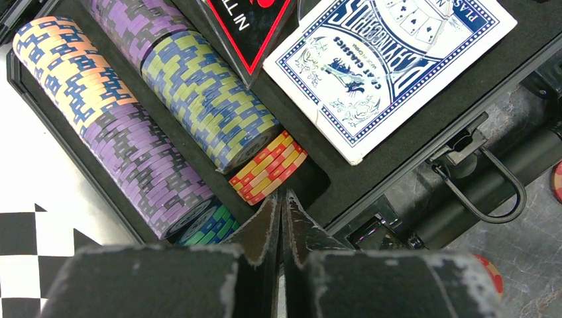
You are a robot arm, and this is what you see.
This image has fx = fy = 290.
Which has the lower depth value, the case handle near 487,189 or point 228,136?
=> point 228,136
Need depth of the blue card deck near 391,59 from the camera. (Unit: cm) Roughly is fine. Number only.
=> 12
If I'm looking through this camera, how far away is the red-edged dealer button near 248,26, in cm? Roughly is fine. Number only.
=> 13
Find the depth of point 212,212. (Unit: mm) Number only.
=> 152
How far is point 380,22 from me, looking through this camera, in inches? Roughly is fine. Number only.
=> 5
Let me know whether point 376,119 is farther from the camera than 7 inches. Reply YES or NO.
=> NO
